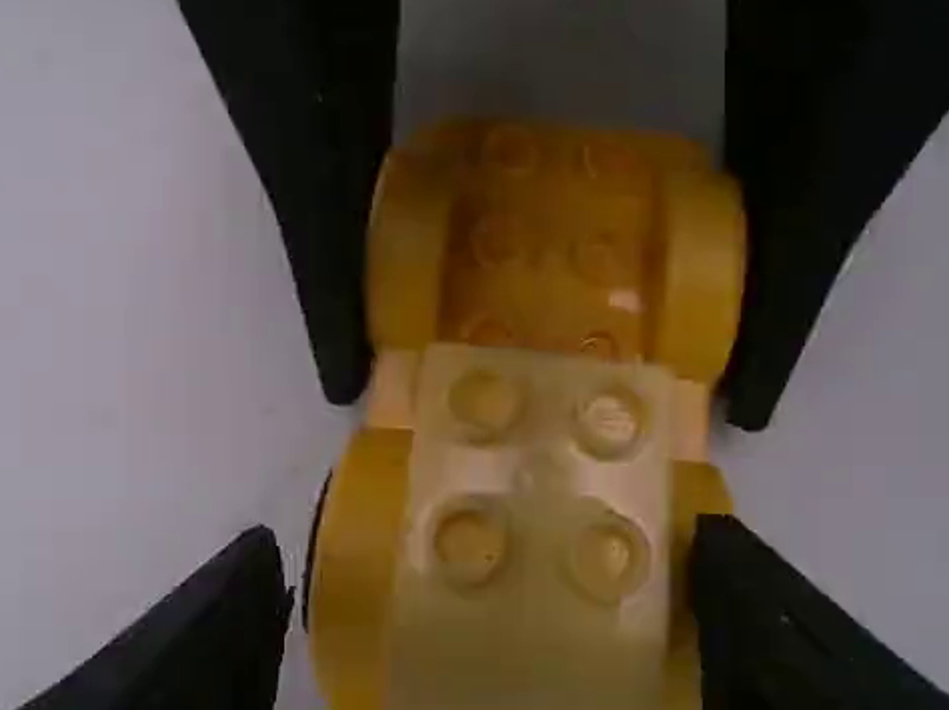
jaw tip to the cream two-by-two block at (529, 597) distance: 0.007 meters
